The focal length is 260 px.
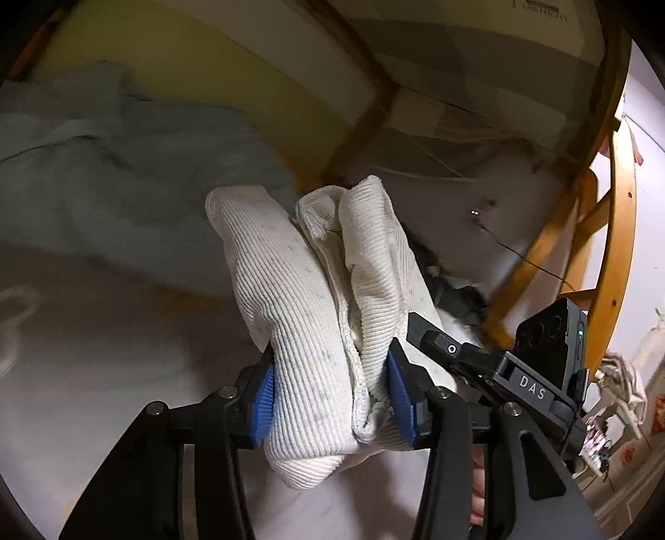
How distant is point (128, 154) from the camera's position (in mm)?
365

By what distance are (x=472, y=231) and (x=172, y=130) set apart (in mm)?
1049

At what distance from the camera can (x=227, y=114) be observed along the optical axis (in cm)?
62.4

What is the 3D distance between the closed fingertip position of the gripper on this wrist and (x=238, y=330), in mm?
324

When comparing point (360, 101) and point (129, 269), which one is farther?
point (360, 101)

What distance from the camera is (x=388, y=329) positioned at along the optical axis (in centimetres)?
11.5

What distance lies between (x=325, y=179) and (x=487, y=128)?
83.1 cm

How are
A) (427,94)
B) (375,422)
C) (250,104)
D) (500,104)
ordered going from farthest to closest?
(427,94) > (250,104) > (500,104) > (375,422)

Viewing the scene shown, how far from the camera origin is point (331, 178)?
1.244 metres

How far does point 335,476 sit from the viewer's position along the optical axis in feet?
0.860

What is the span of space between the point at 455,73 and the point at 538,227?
0.616m

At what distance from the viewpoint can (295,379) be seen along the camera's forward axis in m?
0.099

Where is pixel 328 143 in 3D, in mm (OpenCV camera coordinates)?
(-12, -665, 1144)

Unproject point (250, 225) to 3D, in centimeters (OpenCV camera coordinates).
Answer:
(-4.4, -2.9, 13.4)

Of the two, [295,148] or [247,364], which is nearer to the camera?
[247,364]

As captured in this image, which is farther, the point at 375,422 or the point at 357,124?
the point at 357,124

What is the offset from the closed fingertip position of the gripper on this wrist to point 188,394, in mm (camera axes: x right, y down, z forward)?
(-175, 109, 124)

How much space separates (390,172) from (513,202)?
0.544m

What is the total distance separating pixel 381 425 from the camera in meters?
0.097

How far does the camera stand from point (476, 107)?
702 millimetres

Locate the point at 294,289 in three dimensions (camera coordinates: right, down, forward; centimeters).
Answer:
(-1.7, 0.6, 11.8)

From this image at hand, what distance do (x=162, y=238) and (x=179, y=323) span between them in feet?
0.457

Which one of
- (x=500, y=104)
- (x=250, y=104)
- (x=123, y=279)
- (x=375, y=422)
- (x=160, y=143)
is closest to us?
(x=375, y=422)

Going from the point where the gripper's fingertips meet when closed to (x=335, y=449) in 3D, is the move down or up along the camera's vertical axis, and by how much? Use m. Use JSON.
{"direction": "down", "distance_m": 0.037}

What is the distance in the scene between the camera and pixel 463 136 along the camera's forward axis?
0.832m

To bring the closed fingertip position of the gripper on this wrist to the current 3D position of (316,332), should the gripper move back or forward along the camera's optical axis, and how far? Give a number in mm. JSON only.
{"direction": "back", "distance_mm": 22}

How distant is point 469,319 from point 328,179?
947 mm
